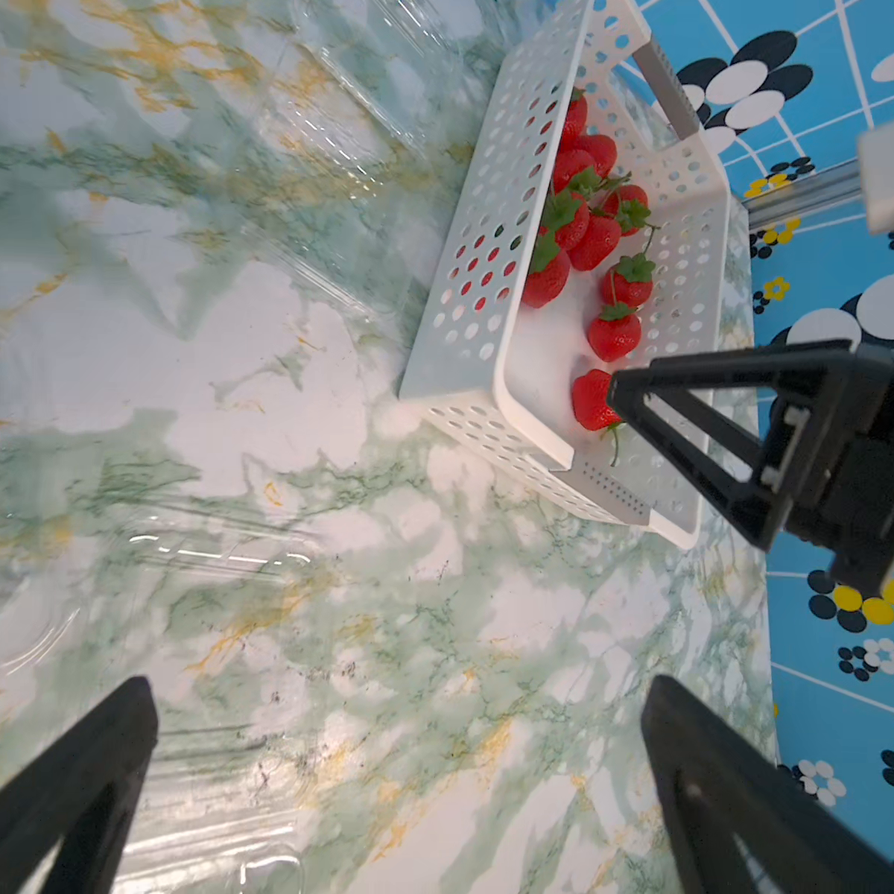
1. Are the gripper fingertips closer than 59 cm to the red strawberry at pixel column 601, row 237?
Yes
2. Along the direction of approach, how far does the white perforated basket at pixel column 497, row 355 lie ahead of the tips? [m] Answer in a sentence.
The approach-axis offset between the TCP and the white perforated basket at pixel column 497, row 355 is 0.146 m.
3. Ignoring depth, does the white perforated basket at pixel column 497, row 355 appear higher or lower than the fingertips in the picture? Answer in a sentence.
The white perforated basket at pixel column 497, row 355 is higher in the picture.
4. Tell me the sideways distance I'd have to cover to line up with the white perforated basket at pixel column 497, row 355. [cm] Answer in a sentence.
The side offset from the fingertips to the white perforated basket at pixel column 497, row 355 works out to 4.7 cm right.
